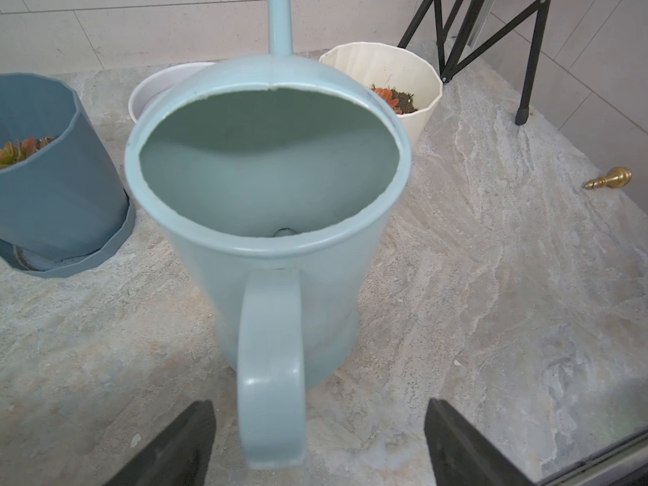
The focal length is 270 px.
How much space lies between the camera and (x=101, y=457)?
211 millimetres

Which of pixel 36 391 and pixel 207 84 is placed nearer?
pixel 207 84

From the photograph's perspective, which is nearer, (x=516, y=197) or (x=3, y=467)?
(x=3, y=467)

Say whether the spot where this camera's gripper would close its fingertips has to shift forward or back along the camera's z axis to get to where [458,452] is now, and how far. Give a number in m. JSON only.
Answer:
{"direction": "back", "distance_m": 0.018}

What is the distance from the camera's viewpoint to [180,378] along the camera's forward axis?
244 mm

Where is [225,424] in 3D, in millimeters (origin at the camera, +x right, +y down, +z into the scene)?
(-85, 148, 229)

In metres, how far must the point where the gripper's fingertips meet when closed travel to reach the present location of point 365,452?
0.180

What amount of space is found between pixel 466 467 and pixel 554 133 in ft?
1.920

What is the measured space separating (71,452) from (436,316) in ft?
1.144

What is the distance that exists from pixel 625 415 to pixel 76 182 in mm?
553

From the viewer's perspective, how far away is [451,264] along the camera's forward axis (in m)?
0.328

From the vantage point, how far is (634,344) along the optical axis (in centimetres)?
29.8

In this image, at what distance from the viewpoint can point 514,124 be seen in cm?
48.0

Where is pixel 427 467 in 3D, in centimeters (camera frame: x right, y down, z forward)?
(8.9, 18.0, 22.5)

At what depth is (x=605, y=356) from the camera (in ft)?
0.946

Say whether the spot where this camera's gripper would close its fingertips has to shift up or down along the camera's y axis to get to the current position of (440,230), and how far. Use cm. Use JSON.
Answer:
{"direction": "up", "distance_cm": 6.8}

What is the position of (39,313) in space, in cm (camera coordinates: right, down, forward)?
(-28.3, 6.6, 26.4)

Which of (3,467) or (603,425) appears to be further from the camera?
(603,425)

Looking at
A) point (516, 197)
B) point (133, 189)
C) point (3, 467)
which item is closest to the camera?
point (133, 189)

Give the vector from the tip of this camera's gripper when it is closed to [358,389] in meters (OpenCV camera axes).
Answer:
(0.033, 0.075, 0.158)

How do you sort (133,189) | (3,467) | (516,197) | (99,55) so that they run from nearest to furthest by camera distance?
(133,189) → (3,467) → (516,197) → (99,55)

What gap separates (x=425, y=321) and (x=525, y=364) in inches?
4.22

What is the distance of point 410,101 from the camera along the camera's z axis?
1.226 ft

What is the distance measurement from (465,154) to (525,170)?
0.299ft

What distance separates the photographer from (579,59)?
0.539 meters

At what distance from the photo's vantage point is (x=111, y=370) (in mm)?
243

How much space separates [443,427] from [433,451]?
1.3cm
